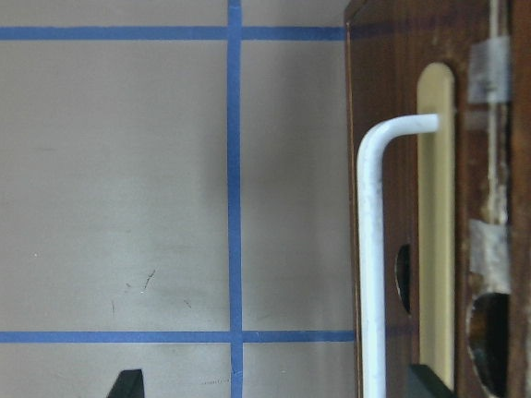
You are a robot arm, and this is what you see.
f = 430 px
How far ahead of the fingertips, along the approach axis, is the white handle located at <368, 276>?
About 35 mm, forward only.
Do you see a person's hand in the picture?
No, there is no hand in view.
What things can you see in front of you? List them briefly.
White bent bar, brown wooden panel, beige strip, clear tape, blue grid lines, grey surface
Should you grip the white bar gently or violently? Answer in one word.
Gently
Looking through the gripper camera, what's the vertical distance between the gripper's aim line and the white handle located at <368, 276>?
30 mm up.
left or right for the white handle located at <368, 276>
From what I can see, right.
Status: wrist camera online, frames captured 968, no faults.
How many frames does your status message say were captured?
968 frames
